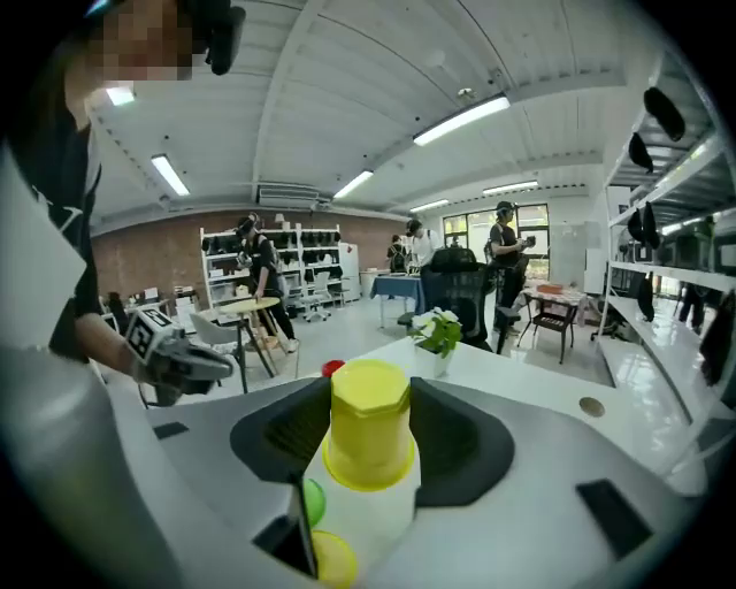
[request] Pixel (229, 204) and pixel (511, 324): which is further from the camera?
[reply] pixel (229, 204)
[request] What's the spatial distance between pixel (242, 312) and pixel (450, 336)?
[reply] 1.62m
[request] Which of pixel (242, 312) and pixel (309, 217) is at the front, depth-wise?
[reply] pixel (242, 312)
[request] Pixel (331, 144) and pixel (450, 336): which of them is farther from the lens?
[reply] pixel (331, 144)
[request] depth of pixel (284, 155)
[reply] 2.20m
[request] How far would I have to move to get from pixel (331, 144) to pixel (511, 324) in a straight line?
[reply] 3.81m
